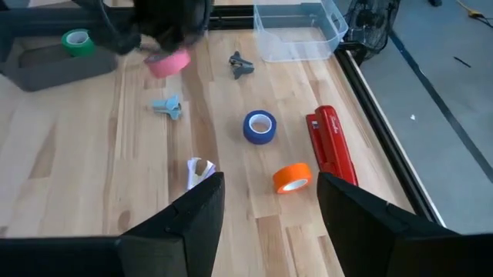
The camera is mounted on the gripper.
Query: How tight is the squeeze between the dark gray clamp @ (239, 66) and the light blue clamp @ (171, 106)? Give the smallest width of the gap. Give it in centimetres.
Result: 14 centimetres
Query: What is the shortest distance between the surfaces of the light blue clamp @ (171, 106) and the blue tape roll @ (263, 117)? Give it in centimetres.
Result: 12 centimetres
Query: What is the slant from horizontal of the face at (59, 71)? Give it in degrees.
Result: 88 deg
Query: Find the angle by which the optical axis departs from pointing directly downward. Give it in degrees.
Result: 31 deg
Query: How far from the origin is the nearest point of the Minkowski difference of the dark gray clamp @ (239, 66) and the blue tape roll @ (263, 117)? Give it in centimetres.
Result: 11 centimetres
